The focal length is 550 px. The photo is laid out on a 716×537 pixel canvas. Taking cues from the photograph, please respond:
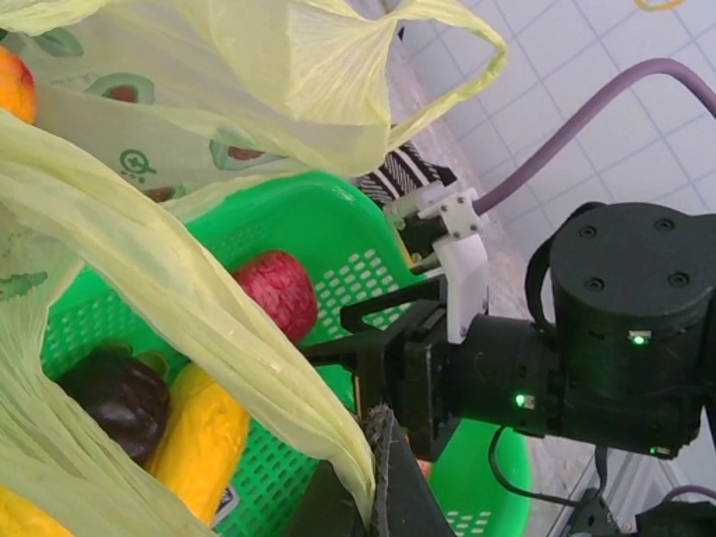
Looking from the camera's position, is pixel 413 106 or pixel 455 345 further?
pixel 413 106

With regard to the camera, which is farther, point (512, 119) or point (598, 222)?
point (512, 119)

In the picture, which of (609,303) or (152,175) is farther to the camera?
(152,175)

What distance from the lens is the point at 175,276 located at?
0.098 m

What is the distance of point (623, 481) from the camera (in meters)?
0.646

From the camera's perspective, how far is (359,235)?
37.7 centimetres

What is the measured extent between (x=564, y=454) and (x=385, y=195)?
1.105 feet

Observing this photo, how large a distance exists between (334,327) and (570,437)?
0.193 meters

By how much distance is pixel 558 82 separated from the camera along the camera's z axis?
2.355 feet

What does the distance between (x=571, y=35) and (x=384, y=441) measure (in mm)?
748

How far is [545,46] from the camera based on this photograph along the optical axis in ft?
2.355

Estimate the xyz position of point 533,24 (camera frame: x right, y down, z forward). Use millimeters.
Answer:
(235, -326, 718)

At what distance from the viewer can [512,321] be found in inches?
10.56

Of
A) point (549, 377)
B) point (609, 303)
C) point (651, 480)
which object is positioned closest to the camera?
point (609, 303)

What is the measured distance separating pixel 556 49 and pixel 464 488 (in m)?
0.586

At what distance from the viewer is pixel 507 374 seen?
25.1 centimetres

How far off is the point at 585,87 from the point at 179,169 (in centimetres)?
58.4

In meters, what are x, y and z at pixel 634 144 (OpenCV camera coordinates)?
(0.349, -0.157, 0.682)

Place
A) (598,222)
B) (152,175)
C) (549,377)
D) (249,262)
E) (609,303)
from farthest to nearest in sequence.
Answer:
(249,262)
(152,175)
(549,377)
(598,222)
(609,303)

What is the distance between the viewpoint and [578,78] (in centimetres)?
70.3

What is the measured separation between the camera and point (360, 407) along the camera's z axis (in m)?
0.269

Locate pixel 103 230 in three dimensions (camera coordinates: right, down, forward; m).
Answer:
(-0.046, -0.007, 0.099)

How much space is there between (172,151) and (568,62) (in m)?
0.585
